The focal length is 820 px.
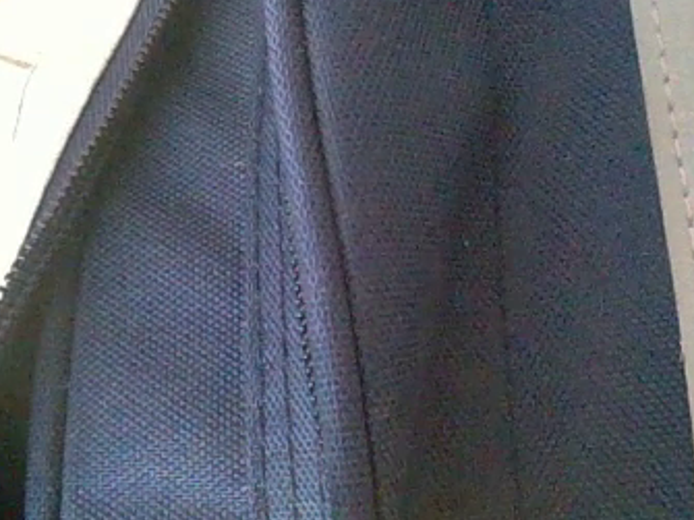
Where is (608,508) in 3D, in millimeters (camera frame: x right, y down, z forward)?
(34, 32, 104)

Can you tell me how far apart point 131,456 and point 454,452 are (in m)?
0.046

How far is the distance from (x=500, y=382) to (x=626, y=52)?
0.164 feet

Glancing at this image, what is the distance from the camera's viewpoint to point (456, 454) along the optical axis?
0.110m

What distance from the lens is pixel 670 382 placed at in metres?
0.104

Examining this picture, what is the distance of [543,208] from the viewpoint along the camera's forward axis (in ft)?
0.386

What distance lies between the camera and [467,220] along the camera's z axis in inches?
4.54

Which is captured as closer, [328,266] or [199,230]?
[328,266]

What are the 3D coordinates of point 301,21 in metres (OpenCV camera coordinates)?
(-0.006, -0.030, 0.104)

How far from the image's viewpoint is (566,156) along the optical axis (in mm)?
118

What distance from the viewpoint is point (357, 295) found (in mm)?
94

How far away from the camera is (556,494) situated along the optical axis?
4.22 inches

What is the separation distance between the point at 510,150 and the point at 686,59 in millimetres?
27

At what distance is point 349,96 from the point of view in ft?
0.335

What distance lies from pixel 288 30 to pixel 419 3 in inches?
0.90

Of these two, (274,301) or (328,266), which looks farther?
(274,301)
